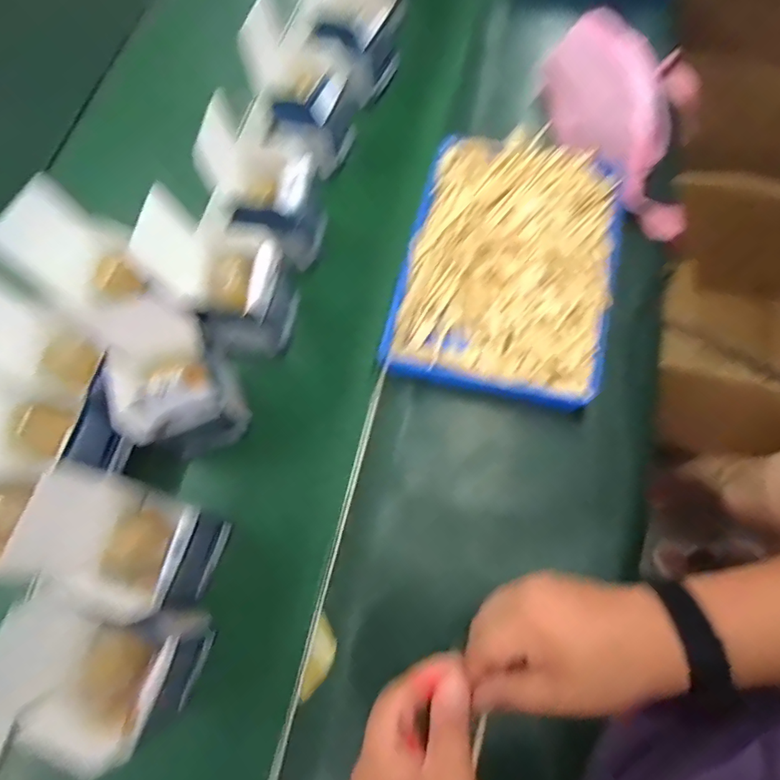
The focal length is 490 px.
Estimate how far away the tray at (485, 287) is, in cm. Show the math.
Edge pixels: (537, 134), (483, 392)
Real size ≈ 31.2 cm
Size in pixels = sqrt((537 - 483)^2 + (392 - 134)^2) = 264 px
Distance from the camera = focal length * real size / size in pixels = 490 * 31.2 / 264 = 57.9 cm
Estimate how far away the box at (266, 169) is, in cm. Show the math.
Edge pixels: (199, 130), (325, 229)
Real size ≈ 18.8 cm
Size in pixels = sqrt((325 - 199)^2 + (229 - 130)^2) = 160 px
Distance from the camera = focal length * real size / size in pixels = 490 * 18.8 / 160 = 57.6 cm
